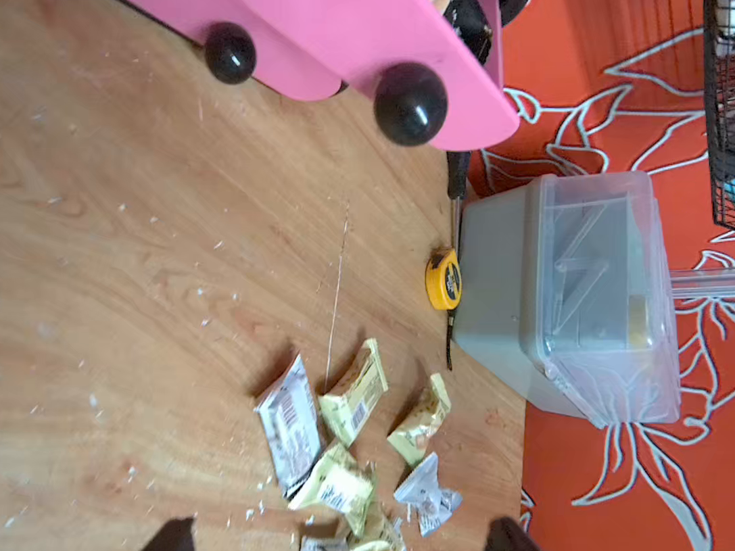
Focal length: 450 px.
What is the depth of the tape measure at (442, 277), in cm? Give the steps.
Real span ≈ 6.3 cm
Opposite edges: (438, 252), (448, 310)
Span in the image = √((448 − 438)² + (310 − 252)²) = 59 px
Distance = focal length × real span / span in the image = 450 × 6.3 / 59 = 48.1 cm
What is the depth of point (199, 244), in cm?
27.9
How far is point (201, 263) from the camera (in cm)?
27.9
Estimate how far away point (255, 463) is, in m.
0.302
